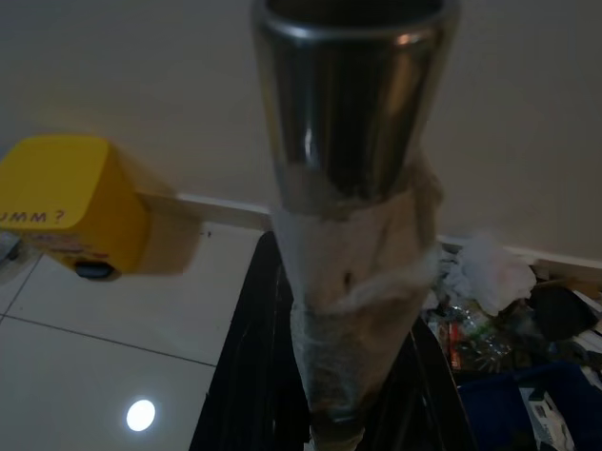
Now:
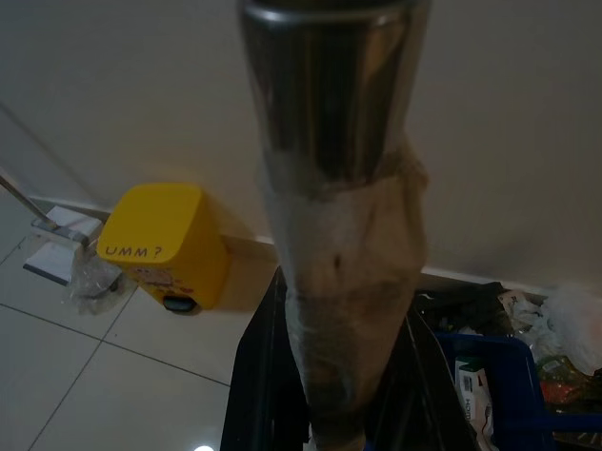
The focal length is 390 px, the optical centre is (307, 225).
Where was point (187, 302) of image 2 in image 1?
[102, 267]
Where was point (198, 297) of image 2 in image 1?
[115, 261]
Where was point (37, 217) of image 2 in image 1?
out of view
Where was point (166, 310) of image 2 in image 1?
[79, 277]
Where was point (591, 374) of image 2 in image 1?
[495, 314]
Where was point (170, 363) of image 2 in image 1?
[88, 334]
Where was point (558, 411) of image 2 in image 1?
[464, 348]
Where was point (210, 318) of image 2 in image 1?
[131, 282]
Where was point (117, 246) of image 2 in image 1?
[7, 212]
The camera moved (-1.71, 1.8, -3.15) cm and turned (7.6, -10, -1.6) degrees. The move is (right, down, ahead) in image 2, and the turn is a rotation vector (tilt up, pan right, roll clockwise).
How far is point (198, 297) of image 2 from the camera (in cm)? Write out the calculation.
Match in image 1: (115, 261)
Lens distortion: small
Corrected for the turn = (115, 261) rotated by (-7.6, 10, 1.6) degrees = (189, 306)
Parallax in x = 189 - 198 = -9 px, too small to triangulate
Depth ~ 101.5 cm
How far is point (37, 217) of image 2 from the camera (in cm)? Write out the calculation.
Match in image 1: out of view, so can't triangulate
Depth ~ 135.9 cm
